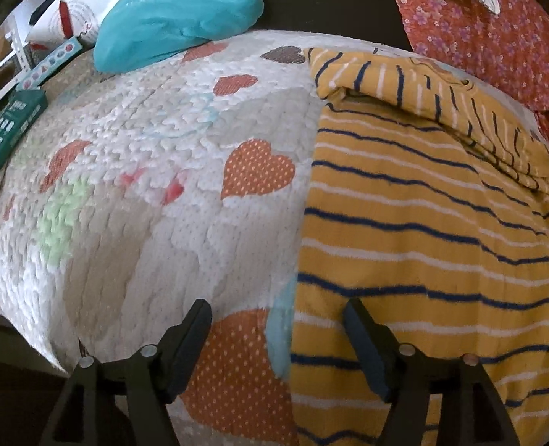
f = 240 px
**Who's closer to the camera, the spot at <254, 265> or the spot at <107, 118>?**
the spot at <254, 265>

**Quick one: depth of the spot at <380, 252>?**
0.121 m

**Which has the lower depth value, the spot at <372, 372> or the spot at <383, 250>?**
the spot at <372, 372>

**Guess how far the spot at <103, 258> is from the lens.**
0.136 m

